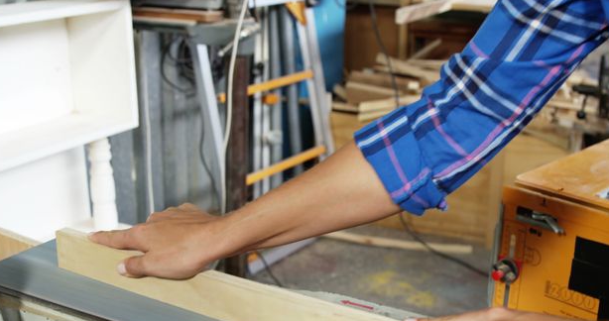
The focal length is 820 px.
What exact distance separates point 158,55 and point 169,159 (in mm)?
404

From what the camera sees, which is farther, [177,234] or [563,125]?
[563,125]

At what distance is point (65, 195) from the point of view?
254 centimetres

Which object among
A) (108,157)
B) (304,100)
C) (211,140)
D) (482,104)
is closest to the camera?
(482,104)

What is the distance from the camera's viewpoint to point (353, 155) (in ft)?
3.52

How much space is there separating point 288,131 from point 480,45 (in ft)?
8.43

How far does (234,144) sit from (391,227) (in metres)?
1.18

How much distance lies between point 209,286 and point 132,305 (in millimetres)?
117

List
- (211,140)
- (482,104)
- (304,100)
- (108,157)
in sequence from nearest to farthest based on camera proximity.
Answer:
(482,104) → (108,157) → (211,140) → (304,100)

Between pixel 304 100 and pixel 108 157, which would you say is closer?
pixel 108 157

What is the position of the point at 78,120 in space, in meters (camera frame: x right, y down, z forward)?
(-0.65, -0.12, 2.42)

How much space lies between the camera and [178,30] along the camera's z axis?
2.42 metres

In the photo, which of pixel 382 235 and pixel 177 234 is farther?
pixel 382 235

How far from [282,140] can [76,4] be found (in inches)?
50.0

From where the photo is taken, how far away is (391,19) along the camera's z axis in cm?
403

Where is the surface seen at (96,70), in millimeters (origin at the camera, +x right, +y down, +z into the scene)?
(-602, -259, 2425)

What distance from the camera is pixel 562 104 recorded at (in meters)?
3.41

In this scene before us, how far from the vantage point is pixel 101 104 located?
245 cm

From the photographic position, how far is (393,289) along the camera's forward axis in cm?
303

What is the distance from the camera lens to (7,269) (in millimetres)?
1206

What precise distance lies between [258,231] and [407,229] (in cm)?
253

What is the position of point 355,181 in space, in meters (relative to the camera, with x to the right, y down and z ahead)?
(0.07, 0.03, 1.06)

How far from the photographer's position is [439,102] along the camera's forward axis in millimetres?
1047
